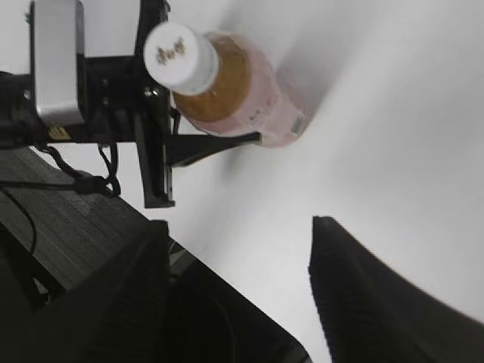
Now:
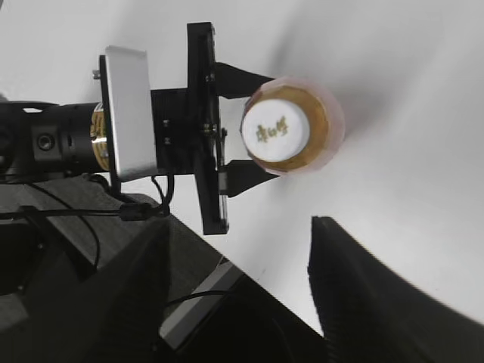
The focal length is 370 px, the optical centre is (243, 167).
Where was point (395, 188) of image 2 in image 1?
[332, 161]
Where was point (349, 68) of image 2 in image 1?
[293, 46]
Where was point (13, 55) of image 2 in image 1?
out of view
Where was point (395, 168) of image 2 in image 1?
[332, 142]
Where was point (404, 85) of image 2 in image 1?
[344, 64]
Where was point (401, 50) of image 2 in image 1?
[342, 31]
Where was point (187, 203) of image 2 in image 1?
[130, 175]
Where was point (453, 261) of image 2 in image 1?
[381, 228]
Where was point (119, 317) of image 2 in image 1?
on the gripper
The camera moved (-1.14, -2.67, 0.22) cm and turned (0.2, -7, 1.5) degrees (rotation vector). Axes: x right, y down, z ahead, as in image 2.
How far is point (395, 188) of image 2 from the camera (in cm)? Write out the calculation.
In image 1: (332, 161)
Lens distortion: small
With the camera's turn undone = (332, 161) rotated by (-0.2, 7, -1.5) degrees = (381, 159)
Disparity in y = 159 - 188 = -29 px
Pixels from centre = 159 - 167 = -8 px
Depth = (focal length * move down - pixels from centre * move ahead) / disparity = (370 * (-2.67) - (-8) * 0.22) / (-29) = (-987.9 - (-1.76)) / (-29) = -986.14 / (-29) = 34.0 cm
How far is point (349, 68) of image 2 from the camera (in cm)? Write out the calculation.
In image 1: (293, 46)
Lens distortion: small
With the camera's turn undone = (293, 46) rotated by (-0.2, 7, -1.5) degrees = (337, 43)
Disparity in y = 43 - 68 = -25 px
Pixels from centre = 43 - 167 = -124 px
Depth = (focal length * move down - pixels from centre * move ahead) / disparity = (370 * (-2.67) - (-124) * 0.22) / (-25) = (-987.9 - (-27.28)) / (-25) = -960.62 / (-25) = 38.4 cm
